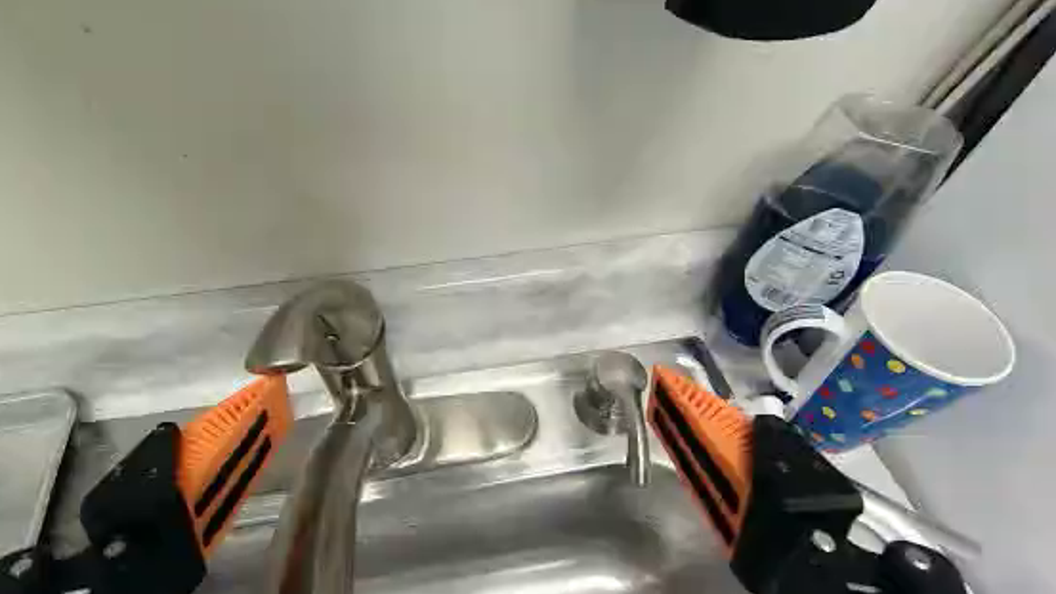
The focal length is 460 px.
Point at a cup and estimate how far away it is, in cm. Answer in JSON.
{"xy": [915, 344], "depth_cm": 28.4}
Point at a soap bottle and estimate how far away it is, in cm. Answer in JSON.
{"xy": [822, 226], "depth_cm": 30.9}
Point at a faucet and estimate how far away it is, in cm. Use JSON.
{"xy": [329, 329], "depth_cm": 24.8}
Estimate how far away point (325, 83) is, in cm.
26.1
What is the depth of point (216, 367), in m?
0.403
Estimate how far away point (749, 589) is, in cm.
11.8
